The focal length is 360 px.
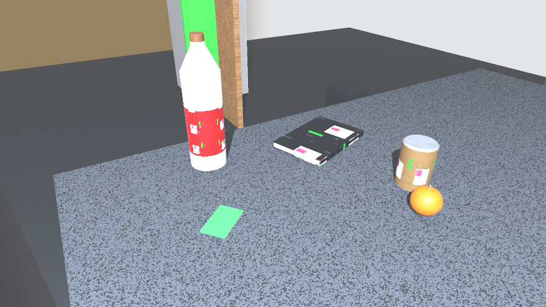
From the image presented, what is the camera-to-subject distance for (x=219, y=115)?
803 mm

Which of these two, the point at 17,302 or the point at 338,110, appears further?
the point at 338,110

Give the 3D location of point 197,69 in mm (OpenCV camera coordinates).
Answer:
(-156, -174, 734)

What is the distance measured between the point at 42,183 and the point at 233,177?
196.0cm

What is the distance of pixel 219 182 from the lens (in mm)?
810

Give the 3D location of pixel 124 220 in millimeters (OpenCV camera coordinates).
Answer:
(-291, 131, 697)

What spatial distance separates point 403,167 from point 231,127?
2.27 m

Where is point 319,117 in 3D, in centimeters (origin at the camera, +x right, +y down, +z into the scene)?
(14.1, -11.1, 108.6)

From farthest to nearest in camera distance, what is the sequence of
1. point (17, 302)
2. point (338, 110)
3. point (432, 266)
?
point (338, 110), point (17, 302), point (432, 266)

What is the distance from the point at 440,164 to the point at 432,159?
17.2 cm

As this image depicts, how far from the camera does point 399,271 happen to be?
1.936 ft

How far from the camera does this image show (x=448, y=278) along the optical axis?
57.9 centimetres

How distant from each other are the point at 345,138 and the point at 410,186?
0.25m

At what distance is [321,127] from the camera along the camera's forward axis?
102.4 centimetres

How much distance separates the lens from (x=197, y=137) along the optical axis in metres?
0.81

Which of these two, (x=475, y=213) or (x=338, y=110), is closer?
(x=475, y=213)

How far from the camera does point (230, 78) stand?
2.80 m

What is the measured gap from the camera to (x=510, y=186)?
0.81m

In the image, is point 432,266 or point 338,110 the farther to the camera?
point 338,110

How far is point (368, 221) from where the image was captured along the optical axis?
698mm

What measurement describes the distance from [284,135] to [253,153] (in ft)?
0.37

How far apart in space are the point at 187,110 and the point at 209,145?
0.304 feet

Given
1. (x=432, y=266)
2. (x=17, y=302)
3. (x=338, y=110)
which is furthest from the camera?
(x=338, y=110)
